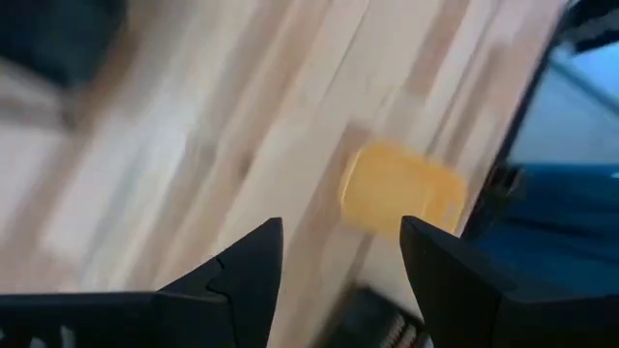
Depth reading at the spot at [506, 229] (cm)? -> 50.5
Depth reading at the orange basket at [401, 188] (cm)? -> 44.6
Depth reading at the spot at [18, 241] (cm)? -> 34.7
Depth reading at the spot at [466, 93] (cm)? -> 46.8
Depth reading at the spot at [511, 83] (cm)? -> 48.6
